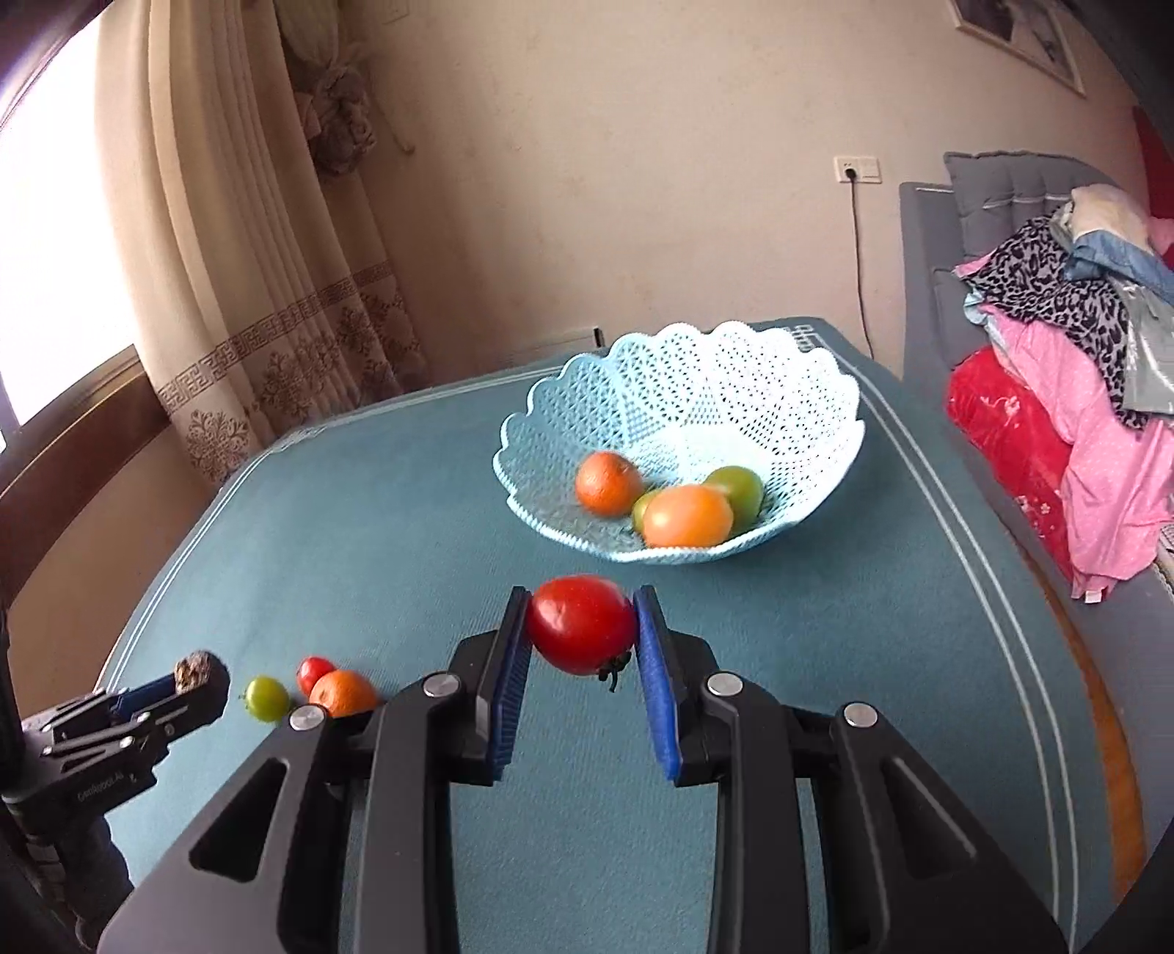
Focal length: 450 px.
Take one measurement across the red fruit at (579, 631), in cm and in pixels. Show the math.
Actual size ≈ 2.6 cm
Opposite edges: (565, 671), (599, 577)
Size in pixels = sqrt((599 - 565)^2 + (671 - 577)^2) = 100 px
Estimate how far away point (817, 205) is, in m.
1.100
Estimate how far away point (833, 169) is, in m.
1.014
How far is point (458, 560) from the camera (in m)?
0.288
